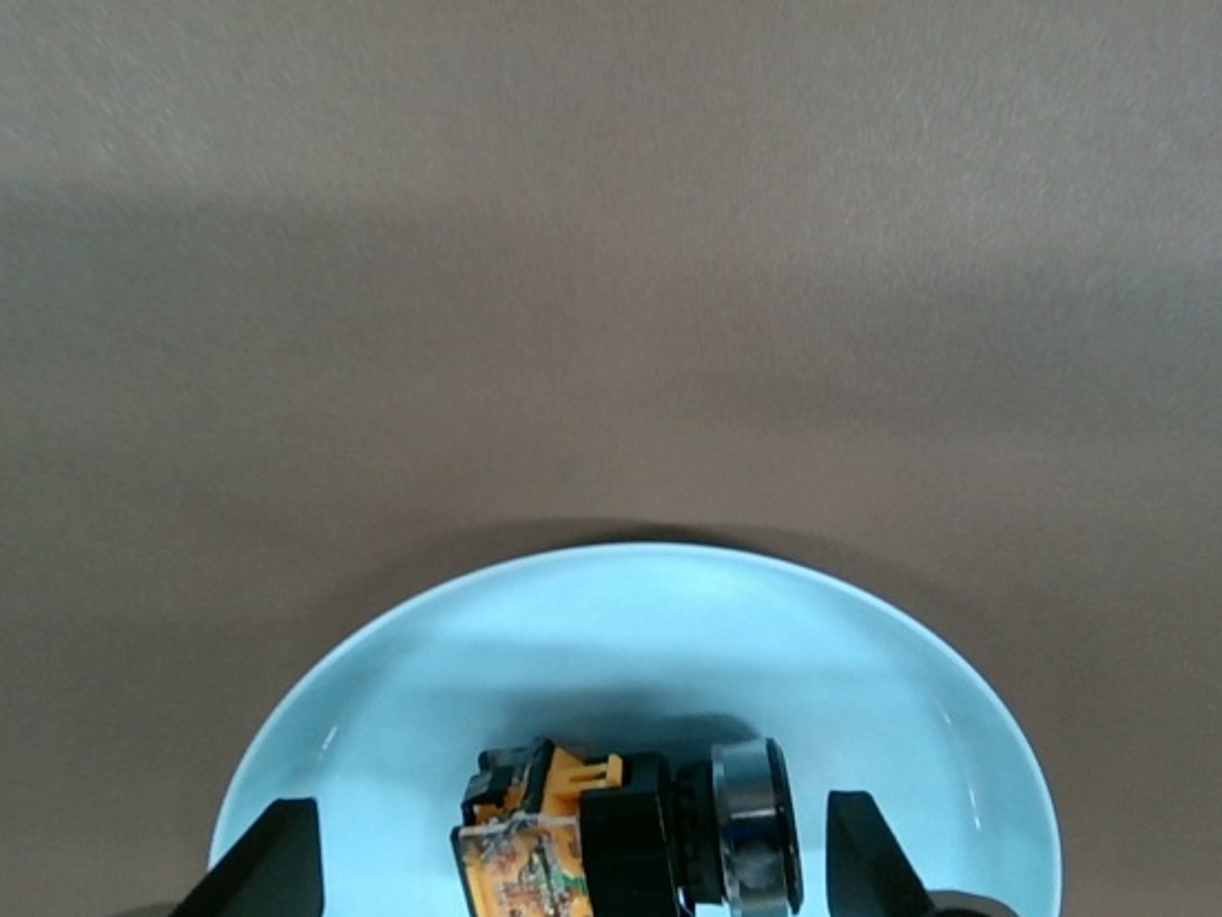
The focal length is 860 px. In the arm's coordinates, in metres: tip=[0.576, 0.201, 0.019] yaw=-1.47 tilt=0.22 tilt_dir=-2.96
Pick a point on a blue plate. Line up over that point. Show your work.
Blue plate: at (605, 645)
Where the gripper would land: (580, 796)
Error right in the image ≈ 0.005 m
Error up in the image ≈ 0.021 m
Image right, in the arm's axes = (cos(yaw), sin(yaw)) = (cos(-1.47), sin(-1.47)) = (0.101, -0.995)
Image up, in the arm's axes = (-sin(yaw), cos(yaw)) = (0.995, 0.101)
Move = error right × image right + error up × image up = 0.005 × (0.101, -0.995) + 0.021 × (0.995, 0.101) = (0.021, -0.003) m
Goal = tip + move = (0.576, 0.201) + (0.021, -0.003) = (0.597, 0.198) m
Length of the move = √(0.021² + (-0.003)²) = 0.021 m
Lined up before moving (within 0.02 m)? 0.021 ≥ 0.02, so no
